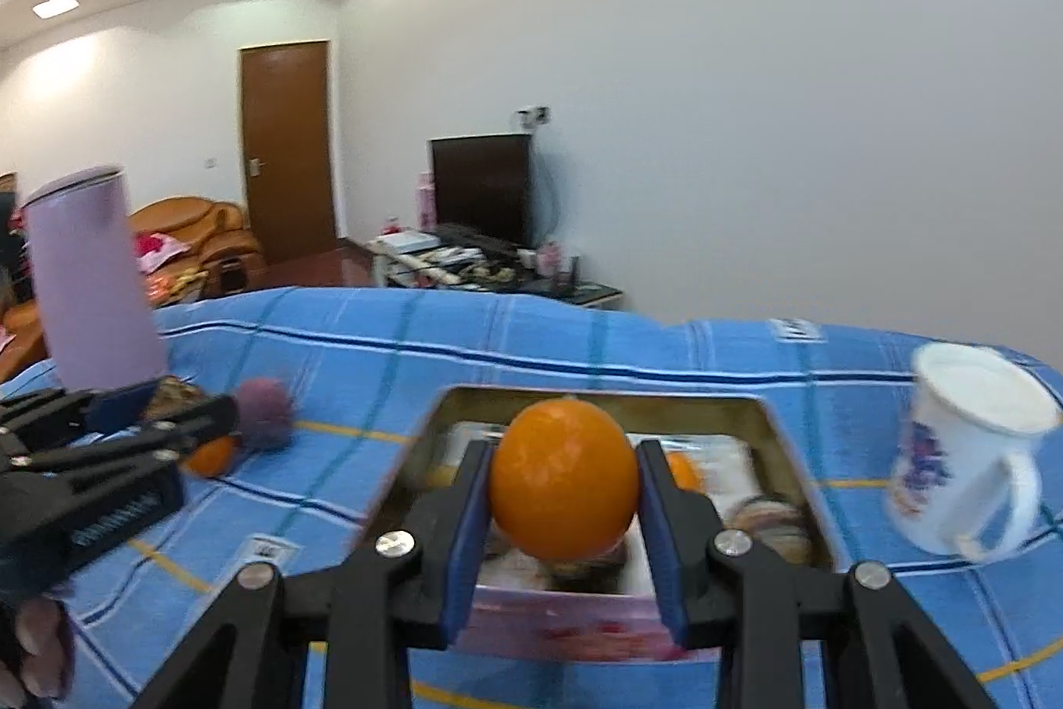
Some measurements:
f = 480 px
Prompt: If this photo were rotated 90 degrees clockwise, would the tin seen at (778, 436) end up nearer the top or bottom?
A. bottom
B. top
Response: A.

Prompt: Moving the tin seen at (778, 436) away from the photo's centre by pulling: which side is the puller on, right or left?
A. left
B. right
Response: B.

